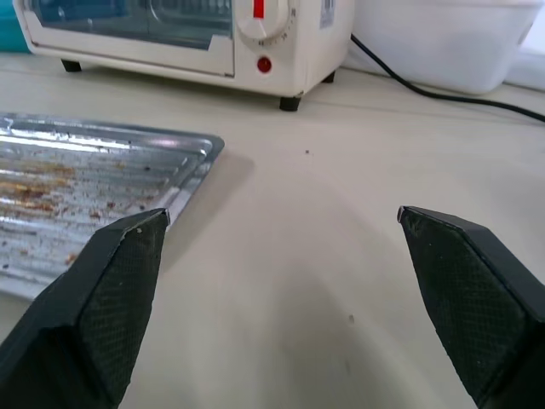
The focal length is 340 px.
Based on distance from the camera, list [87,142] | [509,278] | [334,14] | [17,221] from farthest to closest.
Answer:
[334,14] > [87,142] > [17,221] > [509,278]

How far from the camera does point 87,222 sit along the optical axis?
164 millimetres

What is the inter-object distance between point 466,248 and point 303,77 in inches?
9.67

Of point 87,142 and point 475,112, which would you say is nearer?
point 87,142

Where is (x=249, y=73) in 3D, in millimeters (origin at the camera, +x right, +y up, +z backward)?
(-14, 111, -285)

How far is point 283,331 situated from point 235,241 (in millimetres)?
53

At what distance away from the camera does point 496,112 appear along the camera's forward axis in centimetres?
33.0

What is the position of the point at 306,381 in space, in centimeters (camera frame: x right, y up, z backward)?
(1.3, -5.5, -10.2)

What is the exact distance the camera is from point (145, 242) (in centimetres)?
8.2

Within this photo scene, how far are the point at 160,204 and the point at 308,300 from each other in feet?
0.306

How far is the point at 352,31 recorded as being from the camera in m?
0.392

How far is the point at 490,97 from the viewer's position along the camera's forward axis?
0.376m

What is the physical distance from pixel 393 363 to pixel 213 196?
0.123 metres

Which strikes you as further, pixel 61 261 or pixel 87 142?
pixel 87 142

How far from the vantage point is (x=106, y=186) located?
0.628 feet

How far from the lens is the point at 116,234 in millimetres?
72

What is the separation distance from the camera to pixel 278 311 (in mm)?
124

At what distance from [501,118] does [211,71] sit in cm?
27.8

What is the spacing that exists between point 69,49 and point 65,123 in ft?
0.550

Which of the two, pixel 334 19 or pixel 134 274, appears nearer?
pixel 134 274

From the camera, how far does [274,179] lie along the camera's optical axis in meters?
0.207

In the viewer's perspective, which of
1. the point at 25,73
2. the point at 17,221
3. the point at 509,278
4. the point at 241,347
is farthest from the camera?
the point at 25,73

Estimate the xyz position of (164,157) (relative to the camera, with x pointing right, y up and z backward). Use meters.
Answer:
(-0.065, 0.030, -0.218)
